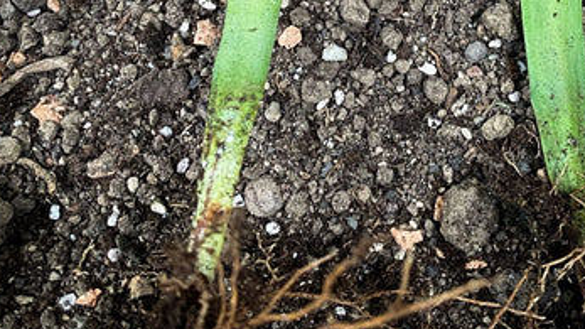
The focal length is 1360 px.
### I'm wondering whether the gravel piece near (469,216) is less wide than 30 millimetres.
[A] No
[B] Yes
B

